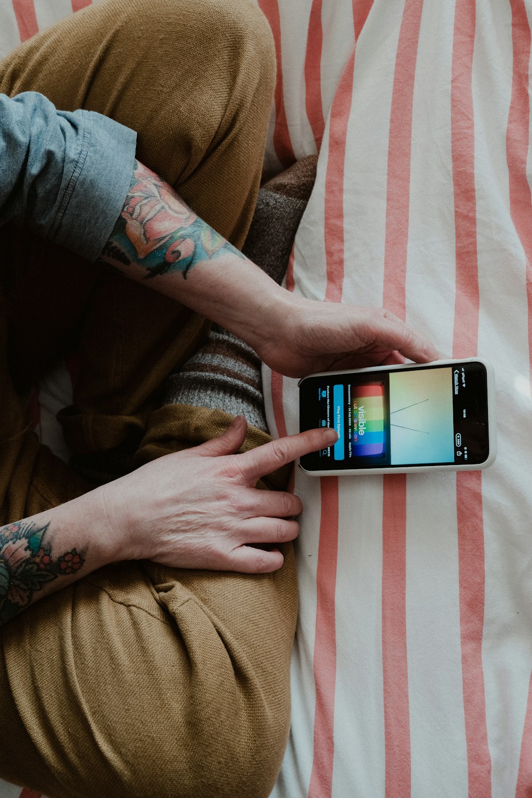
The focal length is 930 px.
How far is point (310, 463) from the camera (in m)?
0.736
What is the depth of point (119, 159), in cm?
68.6
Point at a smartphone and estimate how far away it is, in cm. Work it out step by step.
Position in the image: (402, 417)
Edges: (300, 424), (493, 413)
Size in the image = √((493 − 300)² + (424 − 413)²) = 193 px
Physical size ≈ 14.7 cm
Depth = focal length × physical size / size in the image = 930 × 14.7 / 193 = 70.8 cm
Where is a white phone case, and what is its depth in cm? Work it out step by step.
Position in the image: (420, 467)
Edges: (299, 463), (493, 405)
Size in the image = √((493 − 299)² + (463 − 405)²) = 202 px
Physical size ≈ 14.9 cm
Depth = focal length × physical size / size in the image = 930 × 14.9 / 202 = 68.6 cm
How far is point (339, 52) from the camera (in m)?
0.827
